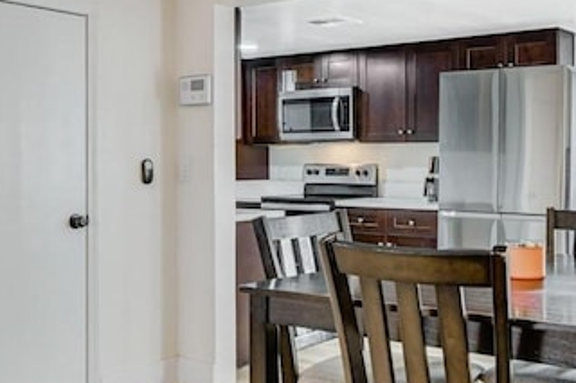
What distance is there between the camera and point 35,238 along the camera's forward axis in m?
3.71

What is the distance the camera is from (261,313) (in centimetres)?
215

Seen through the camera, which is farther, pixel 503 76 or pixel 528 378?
pixel 503 76

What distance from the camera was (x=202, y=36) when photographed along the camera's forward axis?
4172 millimetres

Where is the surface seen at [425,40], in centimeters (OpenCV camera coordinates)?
(109, -120, 631)

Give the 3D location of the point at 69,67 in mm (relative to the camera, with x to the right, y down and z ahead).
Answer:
(-1008, -577, 3817)

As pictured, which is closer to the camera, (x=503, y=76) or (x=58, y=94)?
(x=58, y=94)

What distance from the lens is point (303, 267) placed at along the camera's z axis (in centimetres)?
276

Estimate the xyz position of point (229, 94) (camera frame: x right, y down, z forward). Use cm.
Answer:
(-30, -50, 420)

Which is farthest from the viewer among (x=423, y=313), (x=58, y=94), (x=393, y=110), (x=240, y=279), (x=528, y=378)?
(x=393, y=110)

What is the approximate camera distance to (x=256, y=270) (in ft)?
15.3

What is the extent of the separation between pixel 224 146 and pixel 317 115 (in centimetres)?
282

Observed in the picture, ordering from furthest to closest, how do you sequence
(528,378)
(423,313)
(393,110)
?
1. (393,110)
2. (528,378)
3. (423,313)

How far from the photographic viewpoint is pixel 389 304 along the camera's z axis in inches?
75.2

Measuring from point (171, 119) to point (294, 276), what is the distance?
2.07 m

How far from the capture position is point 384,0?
15.7 ft

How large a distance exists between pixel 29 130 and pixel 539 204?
3148mm

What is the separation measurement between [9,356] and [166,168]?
1.20 meters

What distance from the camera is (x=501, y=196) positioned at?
5279 mm

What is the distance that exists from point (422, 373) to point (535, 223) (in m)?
3.64

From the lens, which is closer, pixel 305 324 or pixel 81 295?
pixel 305 324

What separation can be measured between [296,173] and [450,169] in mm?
2484

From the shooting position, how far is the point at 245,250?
4.57m
